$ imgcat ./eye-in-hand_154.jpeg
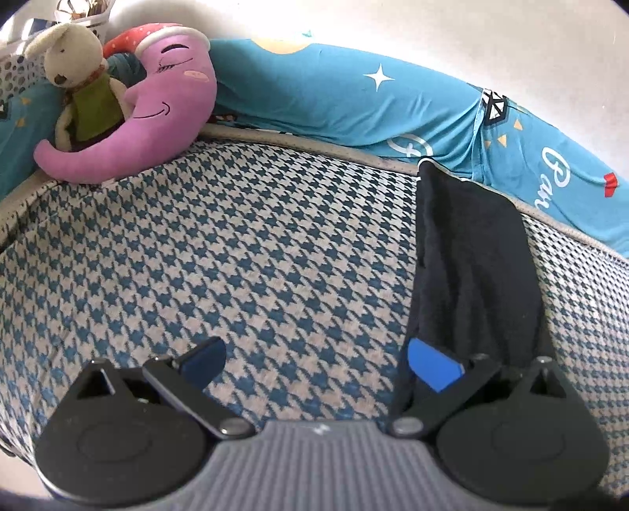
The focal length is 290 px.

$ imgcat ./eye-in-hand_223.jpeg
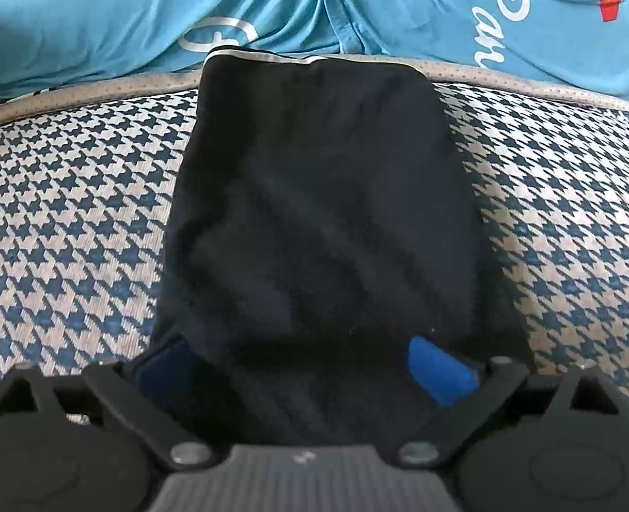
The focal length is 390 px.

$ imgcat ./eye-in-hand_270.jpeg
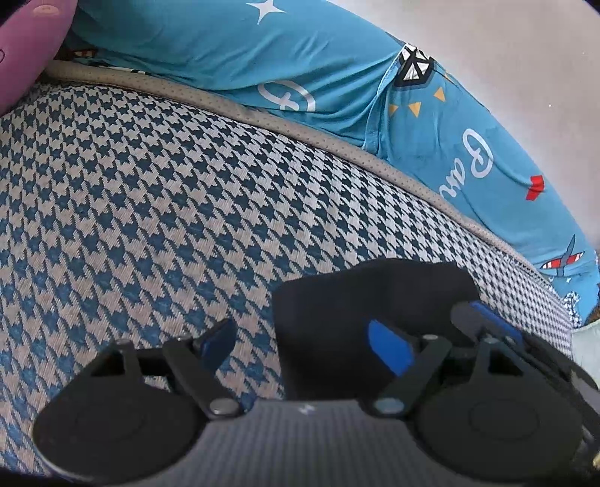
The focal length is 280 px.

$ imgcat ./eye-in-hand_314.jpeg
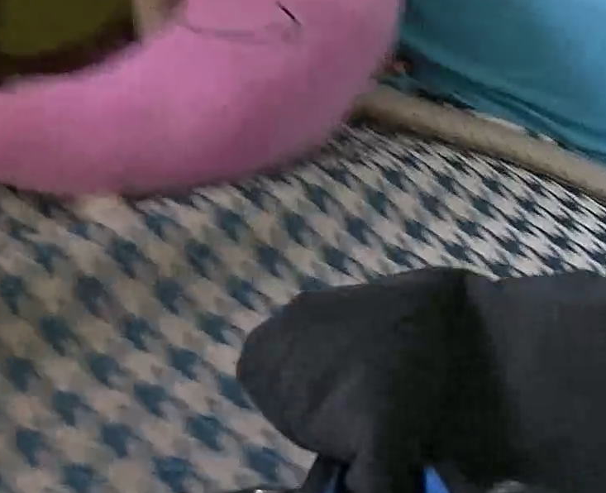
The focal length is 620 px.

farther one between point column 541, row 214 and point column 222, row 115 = point column 541, row 214
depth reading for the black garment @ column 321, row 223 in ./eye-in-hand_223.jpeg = 20.4 centimeters
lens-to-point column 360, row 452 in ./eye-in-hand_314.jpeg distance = 12.8 centimeters
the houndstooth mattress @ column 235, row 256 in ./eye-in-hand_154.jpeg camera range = 27.5 centimeters
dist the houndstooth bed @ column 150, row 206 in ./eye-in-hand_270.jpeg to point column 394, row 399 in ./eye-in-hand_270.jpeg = 21.7 centimeters
